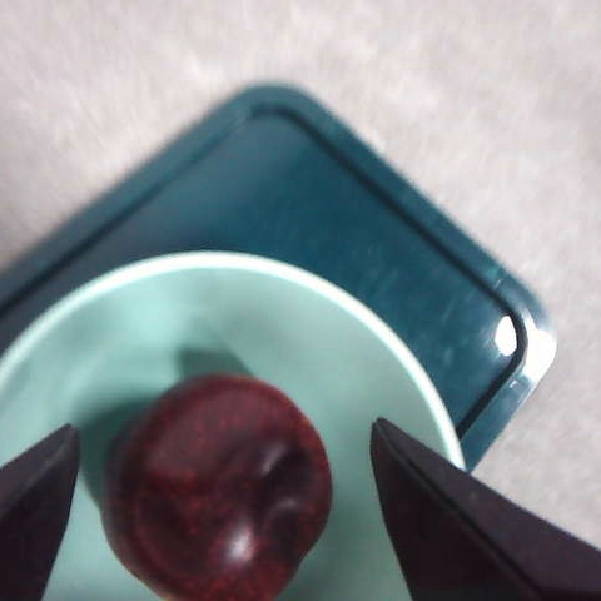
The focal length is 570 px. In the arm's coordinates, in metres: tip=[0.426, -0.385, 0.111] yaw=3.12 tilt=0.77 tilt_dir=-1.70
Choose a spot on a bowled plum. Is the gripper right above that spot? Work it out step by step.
Bowled plum: at (218, 486)
Where the gripper would land: (224, 449)
Error right in the image ≈ -0.002 m
Error up in the image ≈ -0.009 m
Image right, in the arm's axes = (cos(yaw), sin(yaw)) = (cos(3.12), sin(3.12)) = (-1.000, 0.022)
Image up, in the arm's axes = (-sin(yaw), cos(yaw)) = (-0.022, -1.000)
Move = error right × image right + error up × image up = -0.002 × (-1.000, 0.022) + (-0.009) × (-0.022, -1.000) = (0.002, 0.009) m
Goal = tip + move = (0.426, -0.385) + (0.002, 0.009) = (0.428, -0.376) m
Distance to move = √(0.002² + 0.009²) = 0.009 m
Lined up (within 0.02 m)? 0.009 < 0.02, so yes
